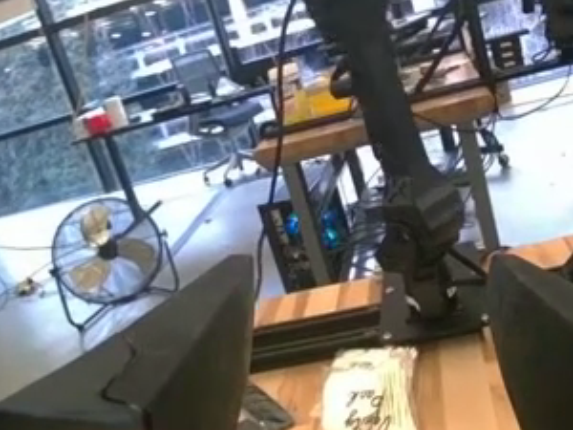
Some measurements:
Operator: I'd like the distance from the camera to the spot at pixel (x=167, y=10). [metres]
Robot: Close to 4.500 metres.
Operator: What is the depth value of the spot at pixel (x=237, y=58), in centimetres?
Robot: Close to 450.6 centimetres.
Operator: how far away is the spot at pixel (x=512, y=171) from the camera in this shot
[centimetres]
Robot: 344.4 centimetres from the camera.
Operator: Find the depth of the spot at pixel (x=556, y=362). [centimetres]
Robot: Roughly 8.0 centimetres.
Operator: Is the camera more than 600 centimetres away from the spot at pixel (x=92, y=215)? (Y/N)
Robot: N
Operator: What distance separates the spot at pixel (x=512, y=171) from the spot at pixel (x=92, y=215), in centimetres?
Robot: 236.9 centimetres or so.
